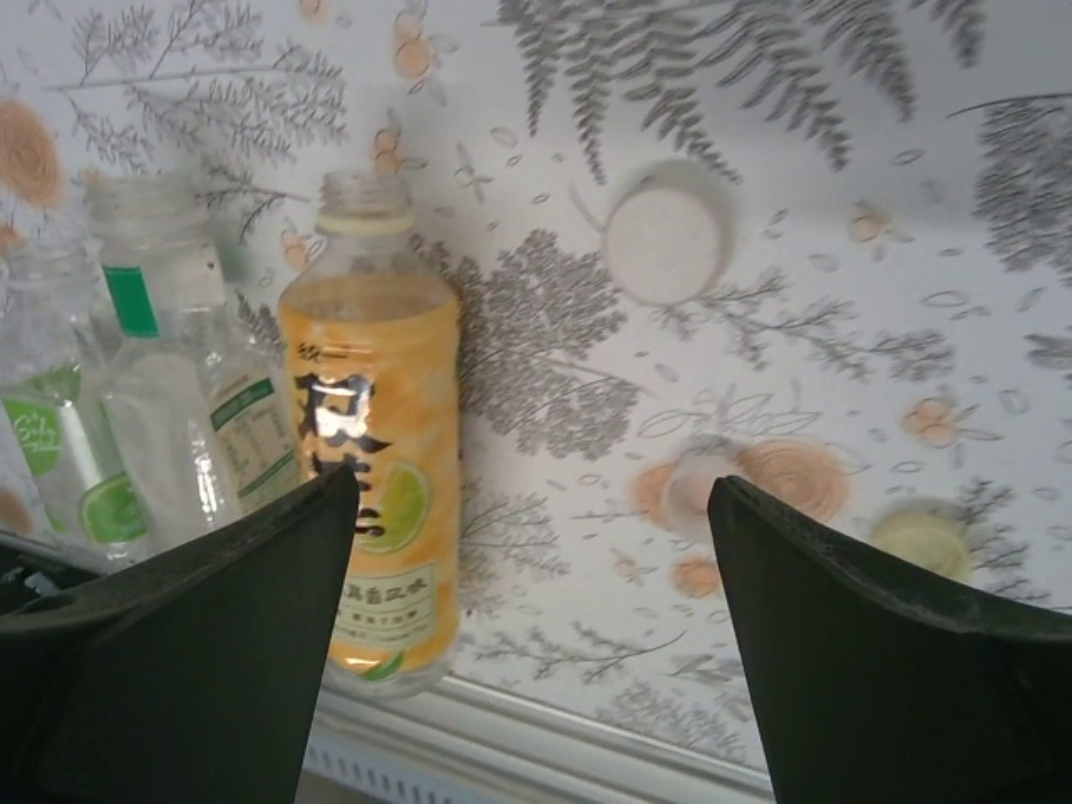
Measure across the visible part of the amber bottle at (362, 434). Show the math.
Actual size ≈ 5.7 cm
Opposite edges: (297, 439), (459, 429)
Size in pixels = √((459 − 297)² + (439 − 429)²) = 162 px
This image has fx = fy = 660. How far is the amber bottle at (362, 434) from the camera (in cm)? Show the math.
Depth = focal length × actual size / size in pixels = 660 × 5.7 / 162 = 23.2 cm
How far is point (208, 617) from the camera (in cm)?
8.3
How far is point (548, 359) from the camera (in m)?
0.251
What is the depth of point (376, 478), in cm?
22.7
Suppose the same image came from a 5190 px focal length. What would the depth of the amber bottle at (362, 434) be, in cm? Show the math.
Depth = focal length × actual size / size in pixels = 5190 × 5.7 / 162 = 182.6 cm
